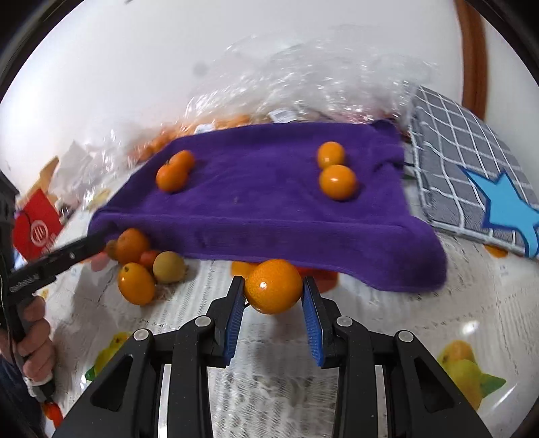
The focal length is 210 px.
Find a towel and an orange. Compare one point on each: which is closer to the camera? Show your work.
Towel: at (270, 202), depth ≈ 20.4 cm
Orange: at (274, 285), depth ≈ 10.4 cm
Comparison: 10.4 < 20.4
Closer to the camera: orange
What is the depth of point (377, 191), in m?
0.16
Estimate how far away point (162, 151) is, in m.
0.30
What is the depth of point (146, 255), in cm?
15.9
